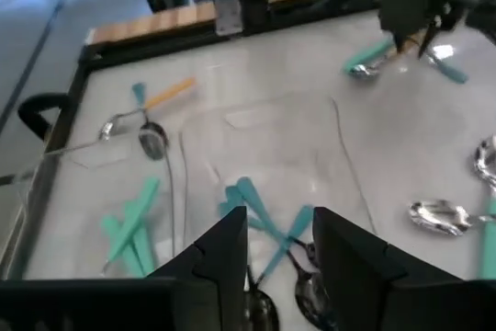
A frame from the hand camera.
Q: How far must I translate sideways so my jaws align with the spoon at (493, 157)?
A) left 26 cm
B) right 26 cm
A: B
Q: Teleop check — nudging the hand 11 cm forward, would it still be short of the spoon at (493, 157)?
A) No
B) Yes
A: B
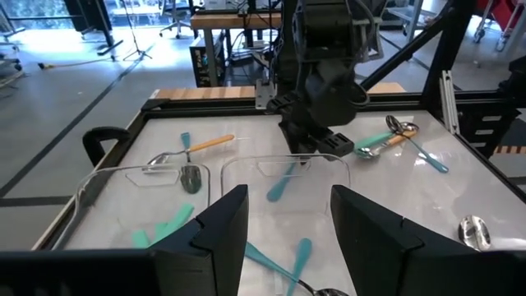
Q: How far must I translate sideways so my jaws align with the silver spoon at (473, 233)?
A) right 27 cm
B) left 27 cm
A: A
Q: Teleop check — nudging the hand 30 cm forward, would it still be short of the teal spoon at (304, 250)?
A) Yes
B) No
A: B
